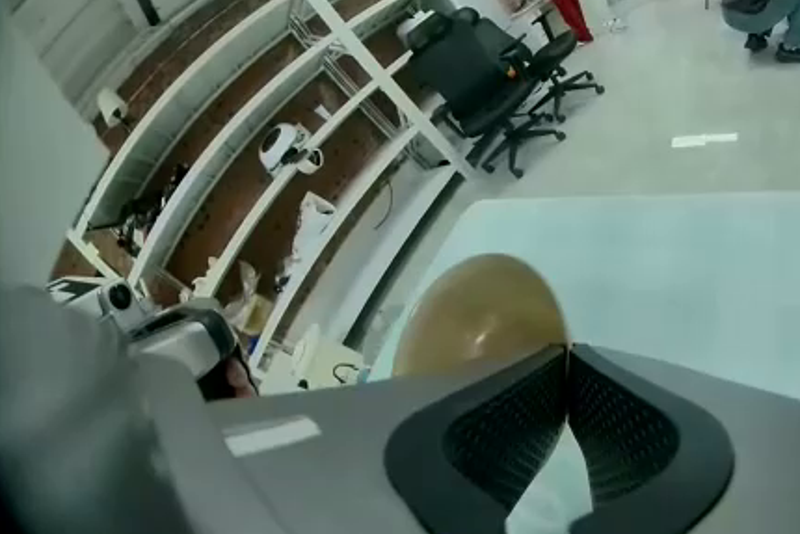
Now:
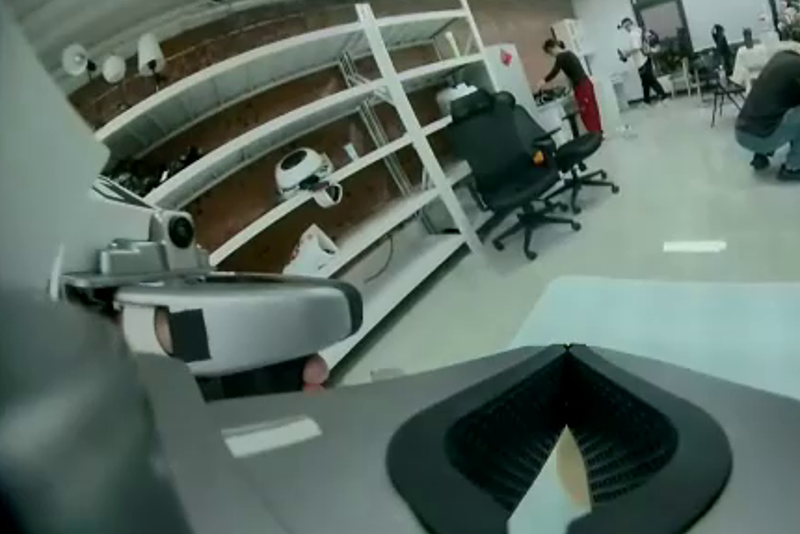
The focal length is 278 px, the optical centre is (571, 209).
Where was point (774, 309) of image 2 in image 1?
[671, 231]
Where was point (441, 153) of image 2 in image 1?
[412, 88]
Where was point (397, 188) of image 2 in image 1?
[381, 133]
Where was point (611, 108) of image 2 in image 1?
[596, 2]
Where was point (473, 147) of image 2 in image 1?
[440, 76]
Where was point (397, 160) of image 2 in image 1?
[373, 105]
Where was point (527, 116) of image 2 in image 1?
[494, 28]
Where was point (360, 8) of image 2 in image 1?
out of view
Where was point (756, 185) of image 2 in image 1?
[752, 69]
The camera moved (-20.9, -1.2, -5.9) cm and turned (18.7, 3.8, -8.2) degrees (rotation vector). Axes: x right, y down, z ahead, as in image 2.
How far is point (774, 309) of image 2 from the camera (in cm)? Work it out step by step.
Match in image 1: (671, 231)
Lens distortion: too large to triangulate
Depth: about 33.1 cm
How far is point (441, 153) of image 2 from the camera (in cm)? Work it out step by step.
Match in image 1: (412, 88)
Lens distortion: too large to triangulate
Depth: about 250.2 cm
